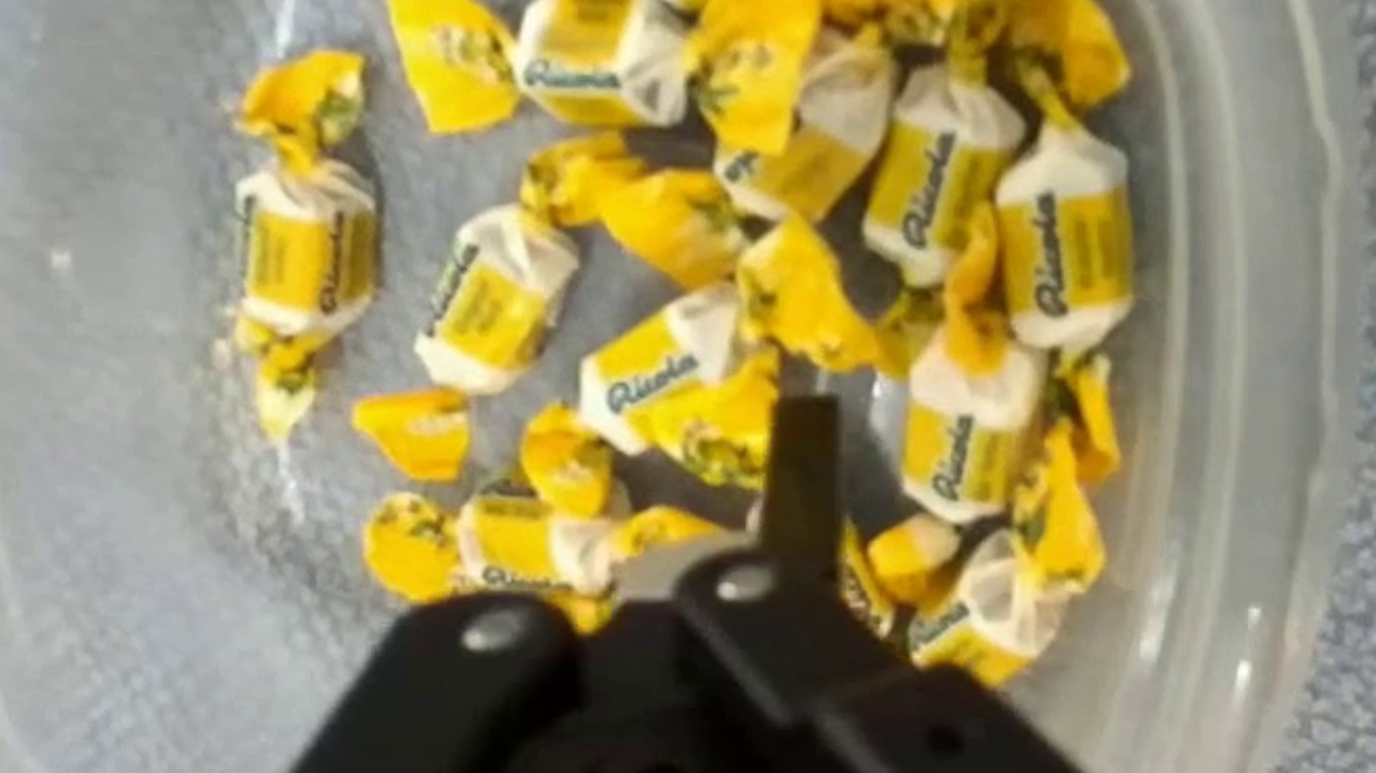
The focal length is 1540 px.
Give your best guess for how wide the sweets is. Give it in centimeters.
About 1.4 centimetres
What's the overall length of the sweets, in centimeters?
About 2.4 centimetres
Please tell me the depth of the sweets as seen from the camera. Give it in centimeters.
About 17.6 centimetres
